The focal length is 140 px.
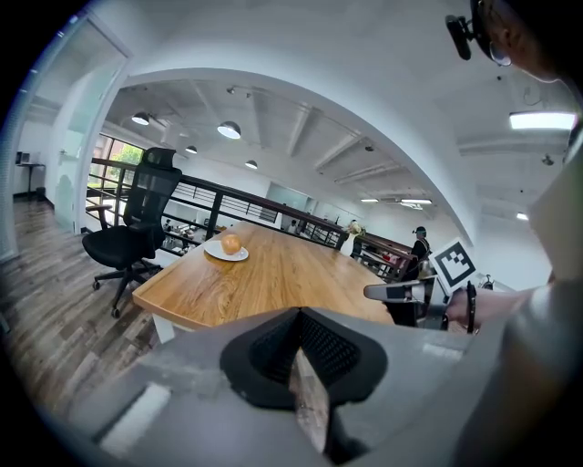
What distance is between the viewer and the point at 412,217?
14.136ft

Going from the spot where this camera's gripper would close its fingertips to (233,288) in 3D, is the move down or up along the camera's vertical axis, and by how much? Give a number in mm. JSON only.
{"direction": "down", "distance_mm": 68}

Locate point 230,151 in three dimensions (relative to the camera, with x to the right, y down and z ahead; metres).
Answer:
(-2.830, -3.717, 5.202)

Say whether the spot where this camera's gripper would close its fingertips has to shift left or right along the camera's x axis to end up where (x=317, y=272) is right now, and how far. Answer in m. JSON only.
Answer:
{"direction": "right", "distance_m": 0.092}

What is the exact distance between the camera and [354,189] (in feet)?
20.256

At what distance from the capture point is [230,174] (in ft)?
18.484

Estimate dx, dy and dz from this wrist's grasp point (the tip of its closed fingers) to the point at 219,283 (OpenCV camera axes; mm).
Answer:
(-181, 57, 179)

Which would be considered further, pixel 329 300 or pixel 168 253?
pixel 168 253

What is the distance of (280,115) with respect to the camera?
326.4 centimetres

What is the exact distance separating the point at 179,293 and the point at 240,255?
0.250 metres

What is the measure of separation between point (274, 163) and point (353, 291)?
6301mm

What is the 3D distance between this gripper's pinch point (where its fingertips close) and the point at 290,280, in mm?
329

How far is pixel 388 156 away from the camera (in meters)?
3.122

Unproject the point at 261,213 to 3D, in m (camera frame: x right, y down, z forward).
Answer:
(-1.434, -0.982, 5.982)

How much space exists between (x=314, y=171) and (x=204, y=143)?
5180 millimetres

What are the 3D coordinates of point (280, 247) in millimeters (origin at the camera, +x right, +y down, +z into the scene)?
(-74, 62, 722)

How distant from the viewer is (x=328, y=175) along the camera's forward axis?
5.967 meters

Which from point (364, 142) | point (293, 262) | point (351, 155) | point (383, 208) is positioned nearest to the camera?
point (293, 262)

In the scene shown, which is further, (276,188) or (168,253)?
(276,188)

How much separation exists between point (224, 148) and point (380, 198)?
705.8 cm

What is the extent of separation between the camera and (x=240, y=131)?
2285 millimetres

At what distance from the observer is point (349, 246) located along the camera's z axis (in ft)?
3.707

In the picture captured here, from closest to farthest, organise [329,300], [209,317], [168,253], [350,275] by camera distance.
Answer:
[209,317], [329,300], [350,275], [168,253]

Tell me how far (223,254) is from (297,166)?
6.289m

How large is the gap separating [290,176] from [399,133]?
5.141 m

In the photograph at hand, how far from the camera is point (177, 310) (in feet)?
0.561

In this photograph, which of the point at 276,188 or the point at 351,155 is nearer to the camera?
the point at 351,155
